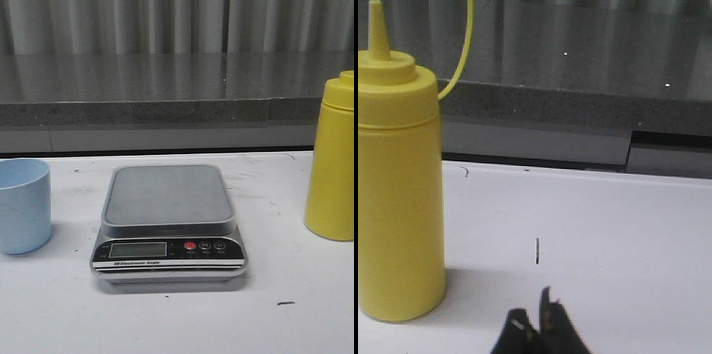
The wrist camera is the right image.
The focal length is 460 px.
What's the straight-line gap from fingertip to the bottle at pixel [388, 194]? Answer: 17.8cm
